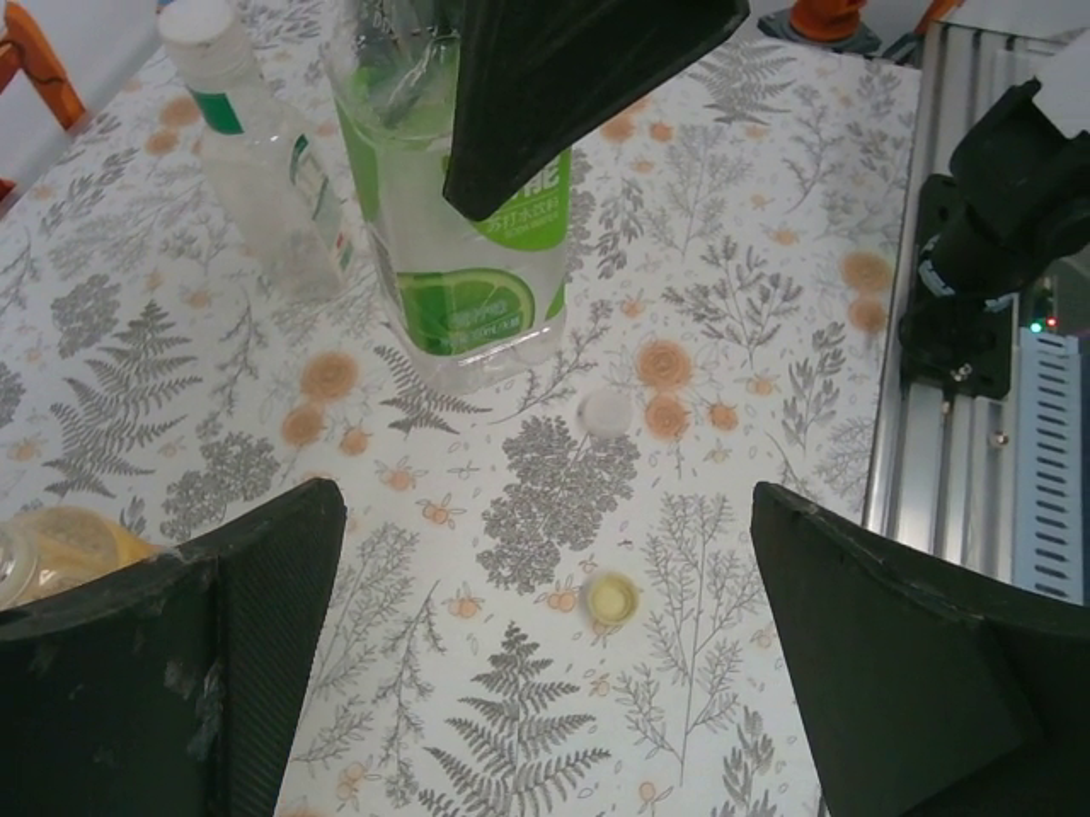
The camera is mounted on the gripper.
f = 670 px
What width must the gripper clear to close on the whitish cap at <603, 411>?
around 1.5 inches
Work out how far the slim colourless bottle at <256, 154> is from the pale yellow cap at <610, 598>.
around 13.3 inches
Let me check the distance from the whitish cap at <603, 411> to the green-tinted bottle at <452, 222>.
around 11.2 inches
